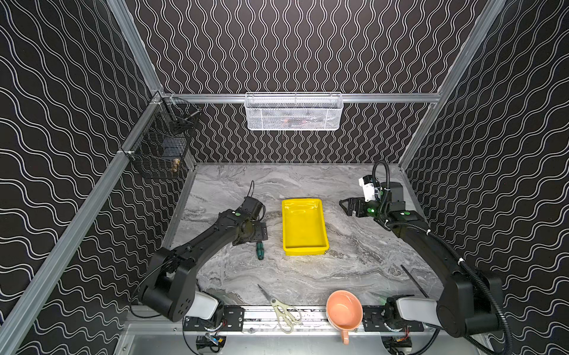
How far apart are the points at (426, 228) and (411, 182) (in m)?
0.722
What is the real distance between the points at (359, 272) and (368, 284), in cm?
5.0
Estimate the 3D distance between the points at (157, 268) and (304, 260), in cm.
58.7
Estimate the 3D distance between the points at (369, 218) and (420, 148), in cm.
46.3
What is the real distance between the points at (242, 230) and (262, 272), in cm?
30.7
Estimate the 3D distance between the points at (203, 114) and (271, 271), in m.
0.764
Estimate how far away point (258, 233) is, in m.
0.796
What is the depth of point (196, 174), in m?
1.178
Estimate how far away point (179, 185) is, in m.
1.138
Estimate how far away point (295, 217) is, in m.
1.019
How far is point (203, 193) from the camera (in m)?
1.107
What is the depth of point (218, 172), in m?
1.192
